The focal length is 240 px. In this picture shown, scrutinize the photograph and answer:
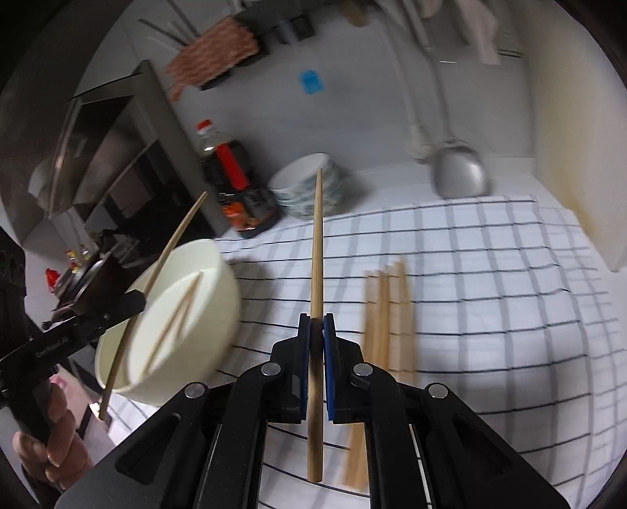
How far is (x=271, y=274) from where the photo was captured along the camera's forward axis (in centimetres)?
36.6

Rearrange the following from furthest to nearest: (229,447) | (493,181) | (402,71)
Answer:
(493,181) > (402,71) > (229,447)

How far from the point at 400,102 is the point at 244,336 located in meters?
0.440

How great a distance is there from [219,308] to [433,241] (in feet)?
0.911

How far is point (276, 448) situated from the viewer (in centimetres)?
17.3

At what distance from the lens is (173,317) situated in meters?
0.338

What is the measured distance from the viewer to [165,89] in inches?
14.56

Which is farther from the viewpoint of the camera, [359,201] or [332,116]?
[359,201]

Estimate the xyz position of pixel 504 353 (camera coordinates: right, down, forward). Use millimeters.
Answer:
(170, 77, 156)

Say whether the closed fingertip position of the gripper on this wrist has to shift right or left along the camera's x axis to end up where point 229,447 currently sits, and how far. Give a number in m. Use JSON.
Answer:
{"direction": "left", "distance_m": 0.022}

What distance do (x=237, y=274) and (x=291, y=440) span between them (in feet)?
0.963

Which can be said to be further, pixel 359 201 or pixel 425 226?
pixel 359 201

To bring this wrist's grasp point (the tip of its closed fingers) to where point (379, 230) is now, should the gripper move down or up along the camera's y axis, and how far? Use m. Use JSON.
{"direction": "up", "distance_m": 0.089}

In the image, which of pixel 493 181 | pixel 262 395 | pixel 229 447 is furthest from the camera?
pixel 493 181

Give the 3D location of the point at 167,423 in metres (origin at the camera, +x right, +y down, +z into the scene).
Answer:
(-0.043, 0.045, 0.049)

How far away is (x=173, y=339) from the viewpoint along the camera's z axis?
302 millimetres

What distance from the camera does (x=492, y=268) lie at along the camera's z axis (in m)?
0.222

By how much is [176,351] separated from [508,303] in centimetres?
33.8

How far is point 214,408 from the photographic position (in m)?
0.062

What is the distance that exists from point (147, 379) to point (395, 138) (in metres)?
0.508

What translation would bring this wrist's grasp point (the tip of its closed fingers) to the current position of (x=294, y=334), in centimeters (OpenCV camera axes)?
(-2.4, 4.0, 13.9)

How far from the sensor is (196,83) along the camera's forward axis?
27.9cm

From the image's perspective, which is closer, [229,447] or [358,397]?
[229,447]

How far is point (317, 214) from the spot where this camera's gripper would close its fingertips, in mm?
93

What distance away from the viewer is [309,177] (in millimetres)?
358

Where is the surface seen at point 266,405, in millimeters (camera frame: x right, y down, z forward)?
(-15, 42, 64)

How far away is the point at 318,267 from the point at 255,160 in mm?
429
